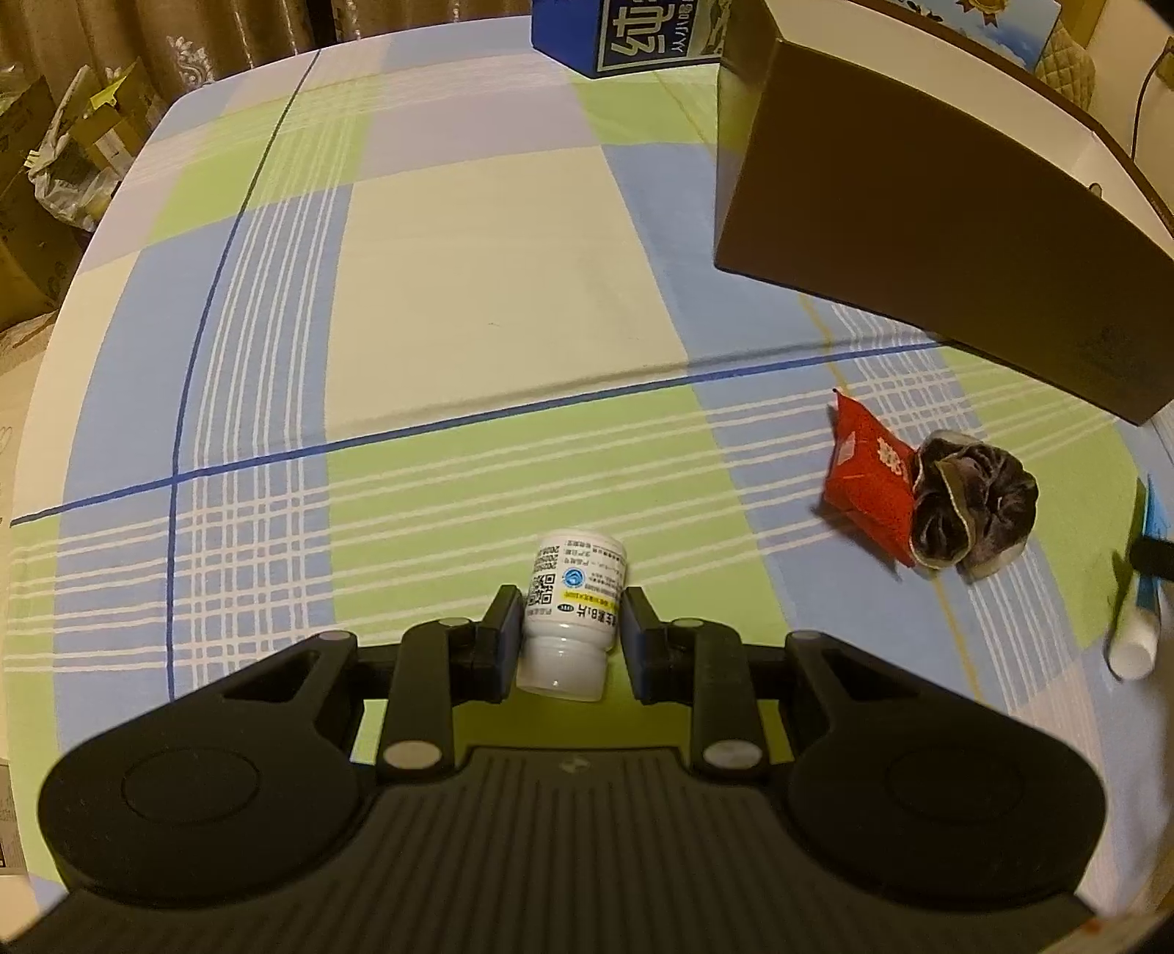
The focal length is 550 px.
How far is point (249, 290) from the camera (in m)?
0.227
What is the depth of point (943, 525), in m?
0.170
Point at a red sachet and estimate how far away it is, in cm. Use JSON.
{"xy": [870, 485], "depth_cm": 16.7}
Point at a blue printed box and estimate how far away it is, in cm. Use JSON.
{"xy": [601, 37], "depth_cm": 30.1}
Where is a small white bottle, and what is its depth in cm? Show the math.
Location: (577, 581)
Edge pixels: (558, 695), (585, 529)
Size in pixels = √((585 - 558)² + (695 - 529)²) = 168 px
Actual size ≈ 4.6 cm
Distance = focal length · actual size / size in pixels = 550 · 4.6 / 168 = 15.1 cm
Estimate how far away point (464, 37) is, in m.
0.374
